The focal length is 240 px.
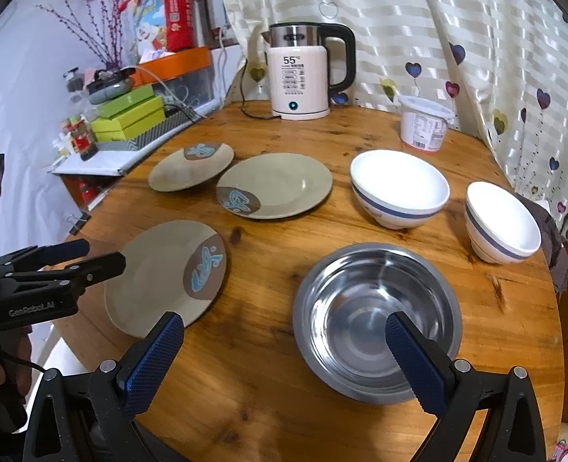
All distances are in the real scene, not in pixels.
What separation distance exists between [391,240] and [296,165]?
171 millimetres

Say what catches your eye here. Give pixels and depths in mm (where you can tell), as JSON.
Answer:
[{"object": "steel bowl", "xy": [378, 322], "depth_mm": 181}, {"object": "blue band", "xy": [394, 212]}]

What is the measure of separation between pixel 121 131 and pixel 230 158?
1.287ft

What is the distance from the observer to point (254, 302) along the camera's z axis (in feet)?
0.687

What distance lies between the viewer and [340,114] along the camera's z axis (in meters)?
0.542

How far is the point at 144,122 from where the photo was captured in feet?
1.746

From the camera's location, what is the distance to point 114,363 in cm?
6.0

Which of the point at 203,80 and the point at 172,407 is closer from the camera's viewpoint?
the point at 172,407

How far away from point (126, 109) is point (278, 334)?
66.8 centimetres

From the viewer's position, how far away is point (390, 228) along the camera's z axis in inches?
10.09

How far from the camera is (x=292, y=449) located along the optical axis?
119 mm

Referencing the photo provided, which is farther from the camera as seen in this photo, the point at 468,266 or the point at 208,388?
the point at 468,266

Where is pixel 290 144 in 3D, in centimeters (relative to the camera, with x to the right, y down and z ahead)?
(1.2, -15.9, 42.3)

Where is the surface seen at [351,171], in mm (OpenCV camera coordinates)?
(69, -62, 239)

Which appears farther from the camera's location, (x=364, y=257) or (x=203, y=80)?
(x=203, y=80)

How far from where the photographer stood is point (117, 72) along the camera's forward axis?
45.1 centimetres

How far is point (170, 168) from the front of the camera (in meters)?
0.383

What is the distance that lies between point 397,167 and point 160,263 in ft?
0.976
